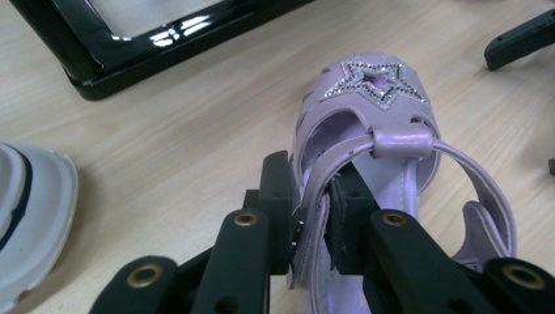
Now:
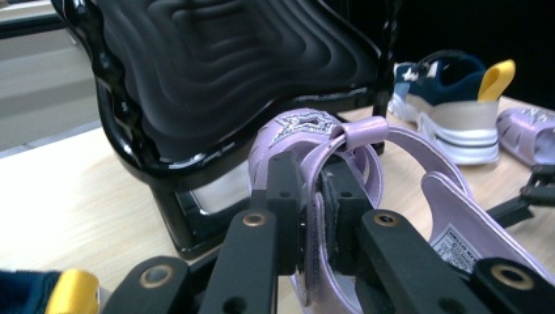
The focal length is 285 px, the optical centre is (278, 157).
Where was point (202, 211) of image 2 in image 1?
[111, 35]
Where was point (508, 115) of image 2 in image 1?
out of view
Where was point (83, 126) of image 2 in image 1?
out of view
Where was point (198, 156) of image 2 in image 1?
out of view
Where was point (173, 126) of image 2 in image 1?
out of view
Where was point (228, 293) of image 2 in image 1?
on the gripper
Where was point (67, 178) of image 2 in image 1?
out of view
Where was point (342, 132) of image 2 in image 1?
moved
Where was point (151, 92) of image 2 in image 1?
out of view
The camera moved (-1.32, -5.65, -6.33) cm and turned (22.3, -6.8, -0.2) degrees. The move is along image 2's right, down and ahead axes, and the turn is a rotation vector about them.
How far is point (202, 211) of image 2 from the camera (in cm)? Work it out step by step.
Match in image 1: (111, 35)
Lens distortion: small
With the camera's turn undone = (111, 35) rotated by (-22.3, 6.8, 0.2) degrees = (165, 156)
Parallax in y = 156 - 211 = -55 px
Pixels from centre = 156 - 157 = -1 px
Depth = (focal length * move down - pixels from centre * move ahead) / parallax = (285 * (-5.65) - (-1) * (-6.33)) / (-55) = (-1610.25 - 6.33) / (-55) = -1616.58 / (-55) = 29.4 cm
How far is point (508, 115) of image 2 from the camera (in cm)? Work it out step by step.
Match in image 1: out of view, so can't triangulate
Depth by eye ~ 34.5 cm
